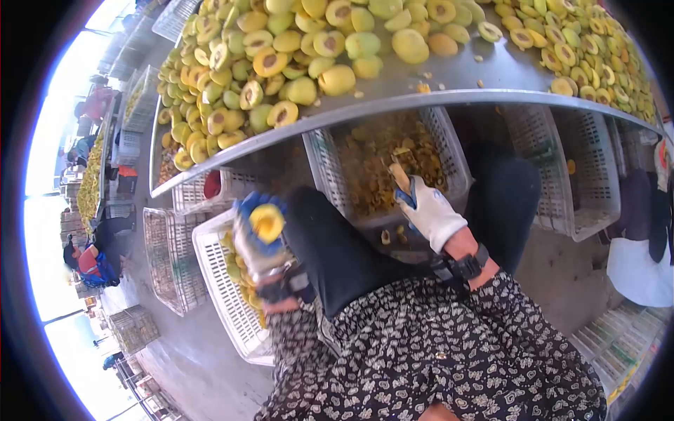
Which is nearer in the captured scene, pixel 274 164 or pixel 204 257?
pixel 204 257

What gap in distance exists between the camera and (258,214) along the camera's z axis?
34.0 centimetres

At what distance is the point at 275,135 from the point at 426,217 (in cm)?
28.9

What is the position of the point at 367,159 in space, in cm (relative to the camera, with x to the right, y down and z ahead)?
(3.7, -19.5, 71.6)

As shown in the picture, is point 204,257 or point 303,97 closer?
point 303,97

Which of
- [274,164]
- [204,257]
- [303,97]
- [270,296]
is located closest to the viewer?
[270,296]

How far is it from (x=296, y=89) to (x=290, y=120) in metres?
0.06

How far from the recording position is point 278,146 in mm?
789

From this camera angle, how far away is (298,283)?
333 millimetres

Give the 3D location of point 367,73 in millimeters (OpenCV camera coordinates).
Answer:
(19, -265, 337)

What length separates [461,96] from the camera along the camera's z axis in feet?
0.88

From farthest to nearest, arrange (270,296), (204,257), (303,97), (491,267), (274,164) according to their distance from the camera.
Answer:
(274,164) > (204,257) > (303,97) > (270,296) > (491,267)

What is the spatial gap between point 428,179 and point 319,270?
1.414ft

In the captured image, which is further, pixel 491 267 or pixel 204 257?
pixel 204 257

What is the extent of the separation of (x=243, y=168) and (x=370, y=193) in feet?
1.53

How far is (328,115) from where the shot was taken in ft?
1.09

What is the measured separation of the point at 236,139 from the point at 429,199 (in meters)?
0.39

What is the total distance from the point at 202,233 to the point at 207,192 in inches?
6.17

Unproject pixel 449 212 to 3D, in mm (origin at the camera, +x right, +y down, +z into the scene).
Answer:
(141, -6, 310)

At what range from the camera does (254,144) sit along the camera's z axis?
35.4cm

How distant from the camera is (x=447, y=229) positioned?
0.30 meters

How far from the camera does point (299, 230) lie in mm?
410

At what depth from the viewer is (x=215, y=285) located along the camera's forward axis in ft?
2.06
